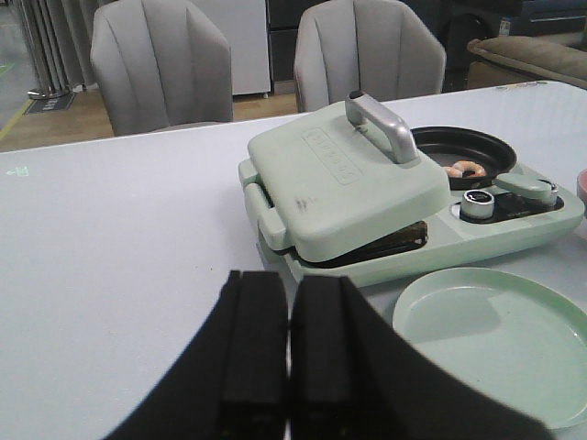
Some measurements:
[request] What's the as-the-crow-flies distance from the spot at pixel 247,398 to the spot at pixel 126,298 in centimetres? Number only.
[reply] 46.6
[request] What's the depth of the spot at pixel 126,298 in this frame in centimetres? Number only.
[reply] 49.6
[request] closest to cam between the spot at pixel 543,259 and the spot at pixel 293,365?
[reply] spot at pixel 293,365
